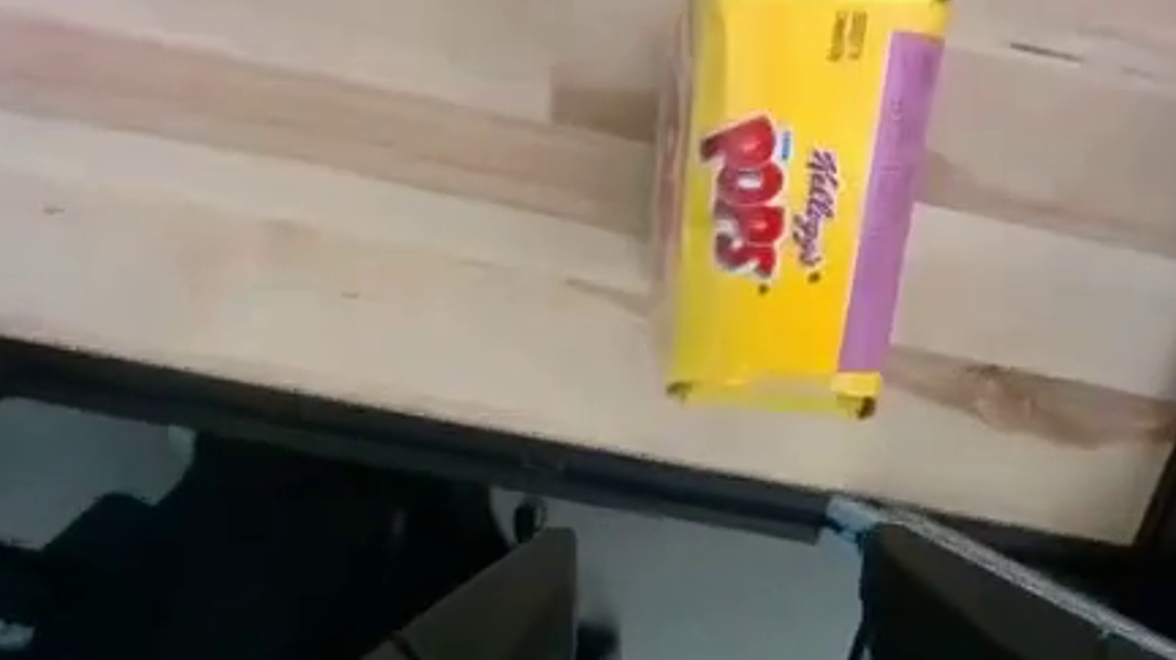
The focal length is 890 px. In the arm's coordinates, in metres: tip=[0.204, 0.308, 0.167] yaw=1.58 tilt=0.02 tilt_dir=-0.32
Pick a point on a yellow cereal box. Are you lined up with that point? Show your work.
Yellow cereal box: pixel (799, 101)
Going straight down, the gripper lands at: (719, 410)
Error right in the image ≈ 0.011 m
Error up in the image ≈ 0.052 m
Image right, in the arm's axes = (cos(yaw), sin(yaw)) = (cos(1.58), sin(1.58)) = (-0.009, 1.000)
Image up, in the arm's axes = (-sin(yaw), cos(yaw)) = (-1.000, -0.009)
Move = error right * image right + error up * image up = 0.011 * (-0.009, 1.000) + 0.052 * (-1.000, -0.009) = (-0.052, 0.011) m
Target = tip + move = (0.204, 0.308) + (-0.052, 0.011) = (0.152, 0.319) m
Length of the move = sqrt((-0.052)^2 + 0.011^2) = 0.053 m
Lined up (within 0.02 m)? 0.053 >= 0.02, so no
